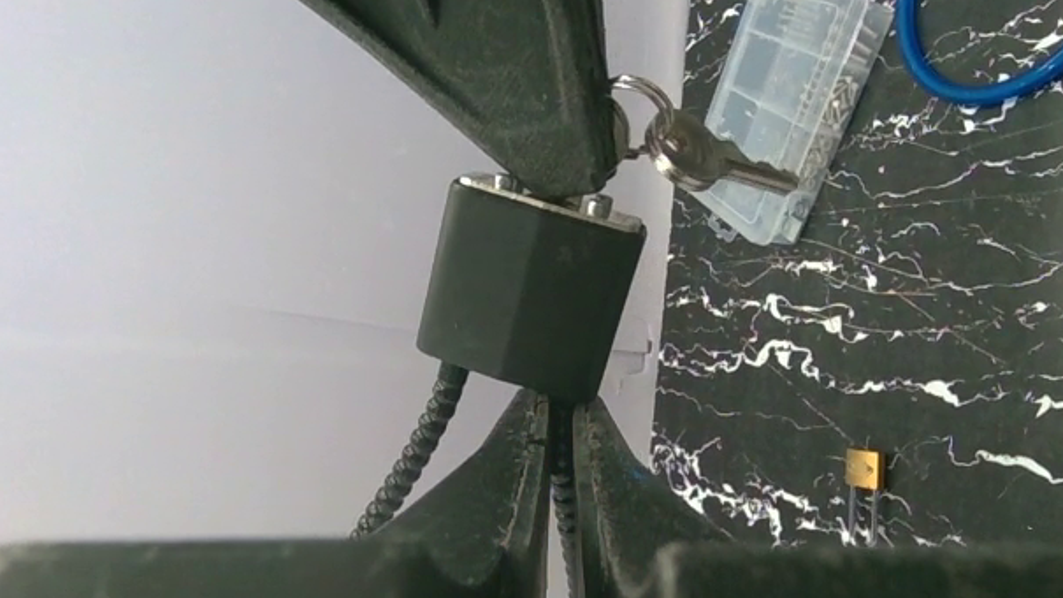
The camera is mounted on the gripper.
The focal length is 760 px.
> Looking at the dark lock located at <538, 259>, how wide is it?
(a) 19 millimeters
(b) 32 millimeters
(b)
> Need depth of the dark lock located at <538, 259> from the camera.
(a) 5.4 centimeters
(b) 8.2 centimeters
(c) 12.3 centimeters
(c)
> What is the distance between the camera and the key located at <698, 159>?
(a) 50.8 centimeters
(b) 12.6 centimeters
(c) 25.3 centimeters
(b)
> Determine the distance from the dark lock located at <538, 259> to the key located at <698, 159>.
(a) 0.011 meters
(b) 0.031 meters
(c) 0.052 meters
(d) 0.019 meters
(b)
